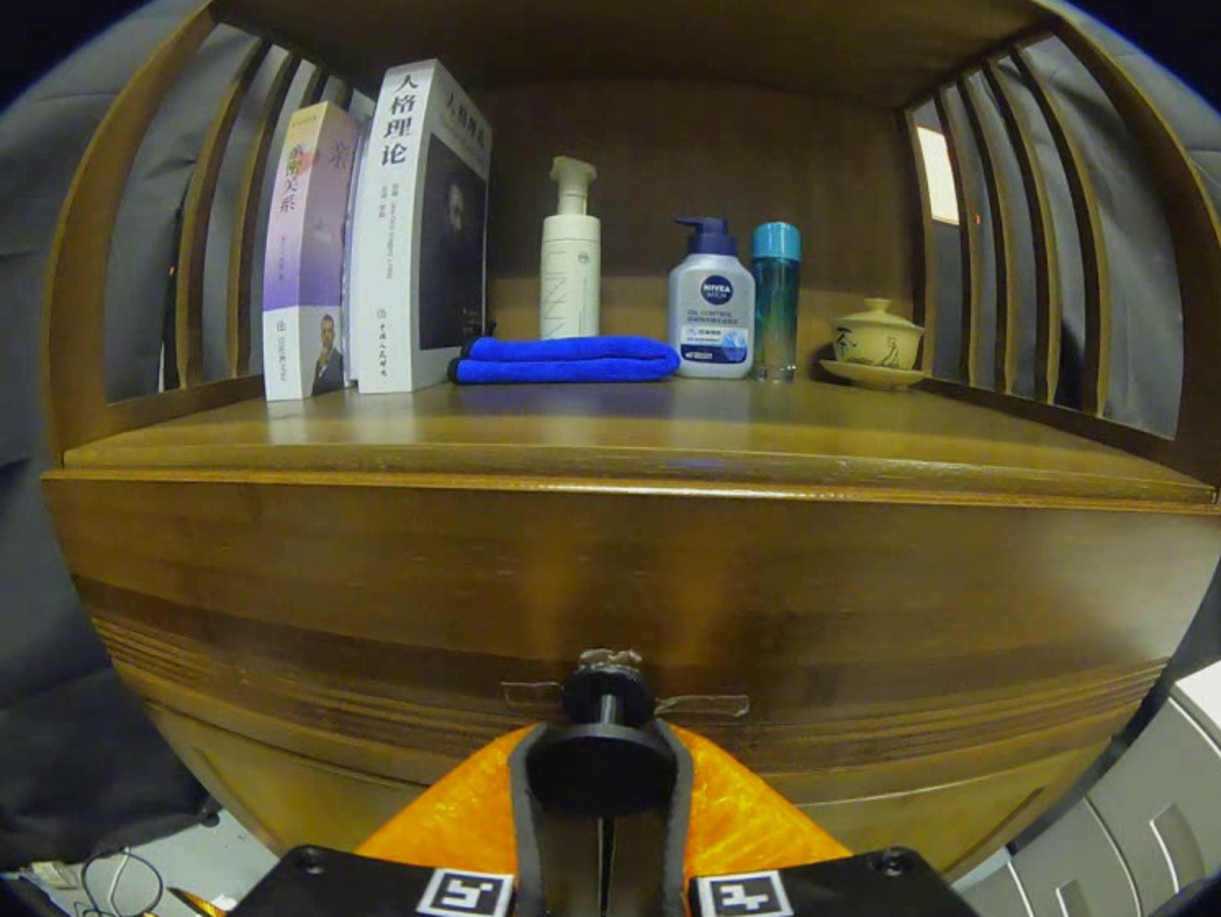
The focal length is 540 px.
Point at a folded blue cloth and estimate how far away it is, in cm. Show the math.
Pixel: (567, 359)
Edge pixels: (458, 361), (678, 358)
Size in the image = sqrt((678 - 458)^2 + (361 - 358)^2) = 220 px
True size ≈ 13.0 cm
Depth = focal length * true size / size in the image = 540 * 13.0 / 220 = 31.9 cm
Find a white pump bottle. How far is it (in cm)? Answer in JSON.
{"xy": [570, 251], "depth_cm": 32.6}
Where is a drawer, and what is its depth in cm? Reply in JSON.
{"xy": [635, 655], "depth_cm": 14.9}
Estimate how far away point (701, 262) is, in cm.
32.0
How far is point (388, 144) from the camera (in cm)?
21.3
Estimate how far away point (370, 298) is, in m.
0.250
